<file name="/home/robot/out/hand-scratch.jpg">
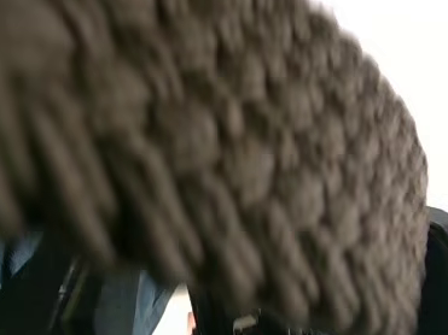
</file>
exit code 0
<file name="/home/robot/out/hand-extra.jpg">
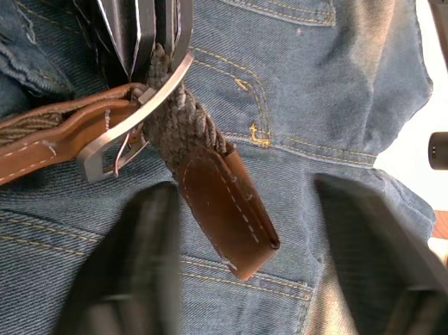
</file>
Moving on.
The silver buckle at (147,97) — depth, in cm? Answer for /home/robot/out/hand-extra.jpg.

9.6 centimetres or so.

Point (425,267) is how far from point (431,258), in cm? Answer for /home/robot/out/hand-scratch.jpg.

I get 0.2 centimetres.

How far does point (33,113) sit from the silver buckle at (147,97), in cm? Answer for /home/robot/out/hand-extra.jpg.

I'd say 3.0 centimetres.

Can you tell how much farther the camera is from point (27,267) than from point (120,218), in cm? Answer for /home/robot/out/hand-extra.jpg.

by 4.4 centimetres

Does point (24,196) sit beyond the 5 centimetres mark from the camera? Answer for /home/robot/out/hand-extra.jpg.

Yes.

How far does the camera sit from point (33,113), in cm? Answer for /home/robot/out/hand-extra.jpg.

The camera is 7.6 centimetres from point (33,113).

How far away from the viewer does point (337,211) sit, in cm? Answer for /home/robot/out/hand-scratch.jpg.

5.9 centimetres.

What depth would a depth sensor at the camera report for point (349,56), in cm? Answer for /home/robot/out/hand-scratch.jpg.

Roughly 6.5 centimetres.

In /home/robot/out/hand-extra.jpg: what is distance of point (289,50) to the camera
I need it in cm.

It's about 22.3 centimetres away.

